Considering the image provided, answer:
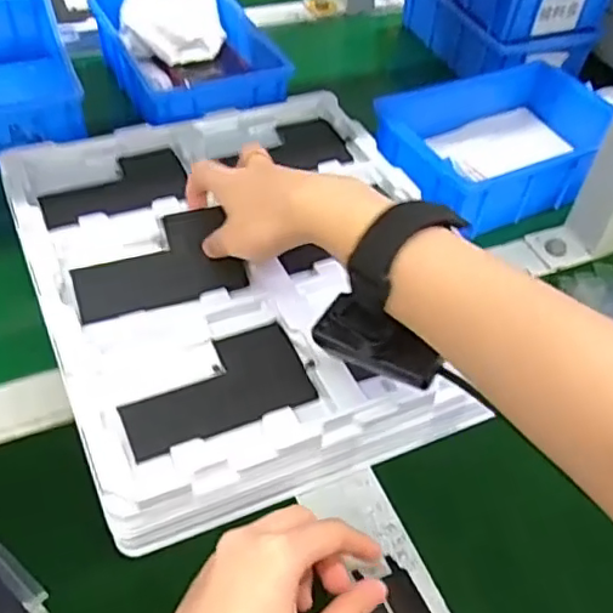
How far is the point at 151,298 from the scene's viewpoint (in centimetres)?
43.1

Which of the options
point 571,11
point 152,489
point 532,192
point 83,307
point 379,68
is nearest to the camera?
point 152,489

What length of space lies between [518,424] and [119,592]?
223 mm

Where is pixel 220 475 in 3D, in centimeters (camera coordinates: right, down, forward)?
(-4.5, 8.8, 35.1)

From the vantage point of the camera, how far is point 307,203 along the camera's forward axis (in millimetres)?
356

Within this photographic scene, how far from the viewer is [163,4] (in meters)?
0.68

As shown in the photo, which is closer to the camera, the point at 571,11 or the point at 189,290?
the point at 189,290

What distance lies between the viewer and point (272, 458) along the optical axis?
0.36 metres

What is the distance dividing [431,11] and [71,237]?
49.5 cm

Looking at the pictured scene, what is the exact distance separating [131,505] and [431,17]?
24.83 inches

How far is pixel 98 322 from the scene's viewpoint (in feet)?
1.35

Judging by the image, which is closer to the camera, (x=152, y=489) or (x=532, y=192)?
(x=152, y=489)

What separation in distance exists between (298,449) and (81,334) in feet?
0.48

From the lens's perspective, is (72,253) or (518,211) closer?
(72,253)

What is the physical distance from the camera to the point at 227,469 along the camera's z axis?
1.158 feet

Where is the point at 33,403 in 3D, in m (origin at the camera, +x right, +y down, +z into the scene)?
(-0.167, 0.060, 0.418)

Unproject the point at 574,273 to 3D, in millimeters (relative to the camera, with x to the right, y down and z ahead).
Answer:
(212, -25, 542)

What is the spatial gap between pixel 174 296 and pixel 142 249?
4.3 cm

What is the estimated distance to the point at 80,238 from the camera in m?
0.46

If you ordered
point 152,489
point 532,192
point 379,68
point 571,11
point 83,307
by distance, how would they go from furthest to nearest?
point 379,68
point 571,11
point 532,192
point 83,307
point 152,489

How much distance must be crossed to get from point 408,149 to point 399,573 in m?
0.33

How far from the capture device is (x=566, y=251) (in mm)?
555

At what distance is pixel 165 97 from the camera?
576 millimetres
